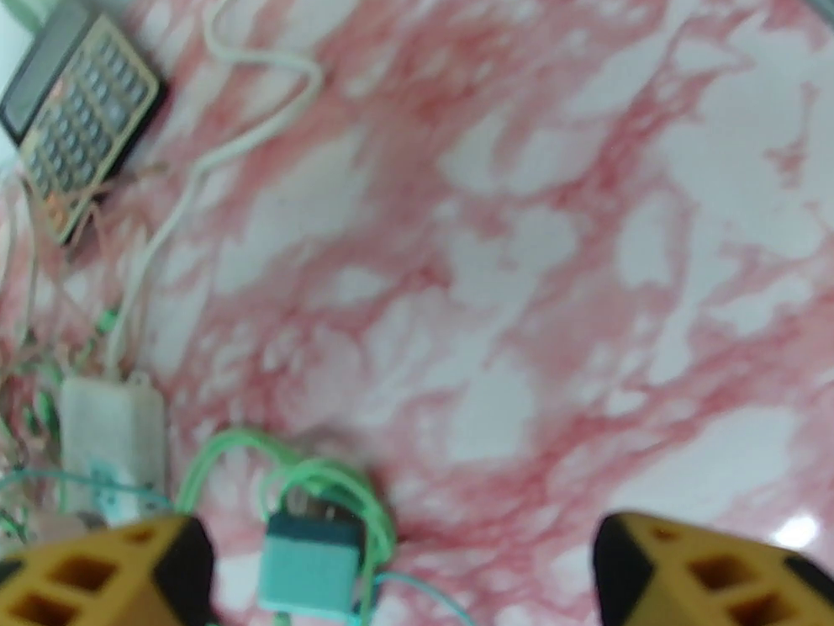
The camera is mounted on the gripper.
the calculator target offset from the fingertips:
Left: 237 mm; up: 48 mm; forward: 312 mm.
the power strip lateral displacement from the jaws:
Left: 164 mm.
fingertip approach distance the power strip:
151 mm.
